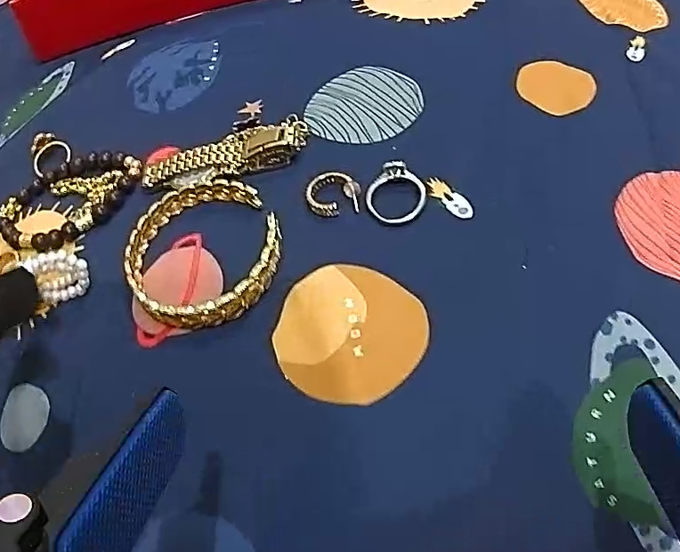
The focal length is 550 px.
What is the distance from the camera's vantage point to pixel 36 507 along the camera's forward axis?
7.3 cm

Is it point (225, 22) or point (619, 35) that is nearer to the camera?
point (619, 35)

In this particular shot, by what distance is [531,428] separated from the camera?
0.135 m

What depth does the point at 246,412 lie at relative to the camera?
0.154m

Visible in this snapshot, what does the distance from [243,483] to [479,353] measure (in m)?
0.075

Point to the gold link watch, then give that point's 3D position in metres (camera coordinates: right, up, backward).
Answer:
(227, 160), at (-0.044, 0.044, -0.209)

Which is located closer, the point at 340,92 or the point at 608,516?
the point at 608,516

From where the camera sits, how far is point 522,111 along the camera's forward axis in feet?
0.658

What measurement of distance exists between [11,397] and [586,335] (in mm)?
192

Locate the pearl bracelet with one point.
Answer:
(63, 274)

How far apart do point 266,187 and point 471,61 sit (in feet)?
0.346

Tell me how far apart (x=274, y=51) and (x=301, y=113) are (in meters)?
0.053

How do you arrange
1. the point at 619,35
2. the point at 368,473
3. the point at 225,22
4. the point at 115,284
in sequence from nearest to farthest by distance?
the point at 368,473, the point at 115,284, the point at 619,35, the point at 225,22

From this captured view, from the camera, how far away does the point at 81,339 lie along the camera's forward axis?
17.9cm

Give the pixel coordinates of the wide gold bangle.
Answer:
(206, 258)

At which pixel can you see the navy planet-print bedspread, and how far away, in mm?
(583, 140), 187 mm

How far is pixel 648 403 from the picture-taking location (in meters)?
0.099

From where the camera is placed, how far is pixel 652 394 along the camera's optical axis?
0.099 m

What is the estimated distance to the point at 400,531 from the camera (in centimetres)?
12.8

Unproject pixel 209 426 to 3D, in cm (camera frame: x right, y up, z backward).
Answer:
(-3.8, -4.4, -15.4)

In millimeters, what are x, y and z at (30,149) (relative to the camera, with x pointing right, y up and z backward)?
(-162, 61, -248)
